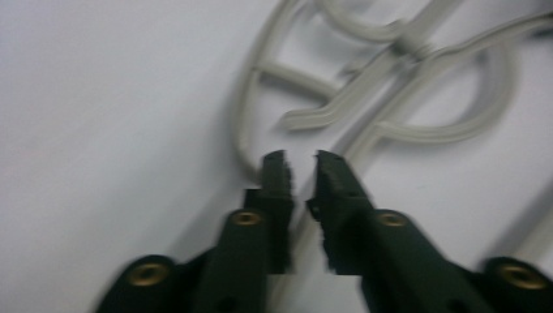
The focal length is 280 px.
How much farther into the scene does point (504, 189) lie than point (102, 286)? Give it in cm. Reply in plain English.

Point (504, 189) is farther from the camera than point (102, 286) by 2.4 centimetres.

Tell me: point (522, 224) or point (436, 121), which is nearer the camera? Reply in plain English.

Of point (522, 224) and point (436, 121), the camera is closer to point (522, 224).

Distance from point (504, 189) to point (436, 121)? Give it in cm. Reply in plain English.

Going straight from point (436, 121) to point (504, 189) covers 5.0 centimetres.

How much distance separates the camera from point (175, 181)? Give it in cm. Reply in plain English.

The photo places point (175, 181) at a depth of 14.8 centimetres.

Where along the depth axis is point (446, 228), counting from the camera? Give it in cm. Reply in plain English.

The z-distance from the camera to point (446, 228) is 14.1 centimetres.

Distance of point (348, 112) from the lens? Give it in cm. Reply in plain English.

Point (348, 112) sits 16.9 centimetres from the camera.

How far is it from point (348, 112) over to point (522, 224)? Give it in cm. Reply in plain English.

A string stretched from point (348, 112) to point (522, 224) would measure 10.5 centimetres.

